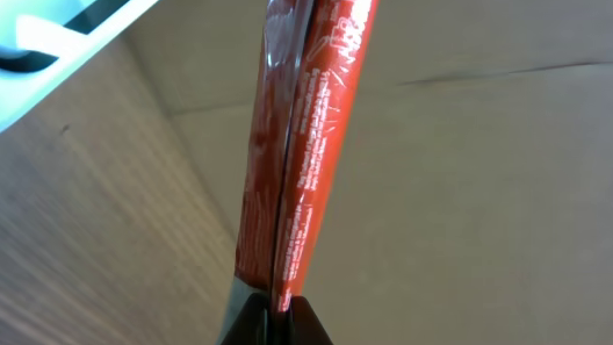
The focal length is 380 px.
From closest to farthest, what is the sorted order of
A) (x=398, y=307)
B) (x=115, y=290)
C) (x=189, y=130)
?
(x=115, y=290) < (x=189, y=130) < (x=398, y=307)

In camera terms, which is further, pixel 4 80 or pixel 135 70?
pixel 135 70

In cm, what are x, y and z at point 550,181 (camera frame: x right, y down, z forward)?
(14.4, 0.6, 23.1)

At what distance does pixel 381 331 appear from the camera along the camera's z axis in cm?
40.0

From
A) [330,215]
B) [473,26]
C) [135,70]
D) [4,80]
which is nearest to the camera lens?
[4,80]

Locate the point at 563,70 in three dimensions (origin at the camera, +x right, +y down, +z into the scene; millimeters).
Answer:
(124, -49, 190)

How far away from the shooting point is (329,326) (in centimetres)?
42.8

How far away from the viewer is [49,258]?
17.7 cm

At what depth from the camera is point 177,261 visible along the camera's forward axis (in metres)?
0.26

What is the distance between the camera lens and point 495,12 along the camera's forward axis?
0.593ft

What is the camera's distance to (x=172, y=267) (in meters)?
0.26

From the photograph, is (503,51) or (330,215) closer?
(503,51)

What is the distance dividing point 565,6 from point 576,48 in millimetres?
21

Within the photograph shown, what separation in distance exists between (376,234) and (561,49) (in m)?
0.17

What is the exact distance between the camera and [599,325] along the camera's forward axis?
30.2 centimetres

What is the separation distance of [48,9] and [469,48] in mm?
182

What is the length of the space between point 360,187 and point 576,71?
139 millimetres

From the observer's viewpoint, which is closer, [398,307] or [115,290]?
[115,290]

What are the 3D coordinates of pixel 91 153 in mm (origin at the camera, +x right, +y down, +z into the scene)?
(-120, -10, 202)

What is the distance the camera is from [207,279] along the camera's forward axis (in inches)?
11.57

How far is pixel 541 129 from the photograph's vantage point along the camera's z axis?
21.2 centimetres

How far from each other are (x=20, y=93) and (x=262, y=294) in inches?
3.82

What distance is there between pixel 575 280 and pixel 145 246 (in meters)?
0.30
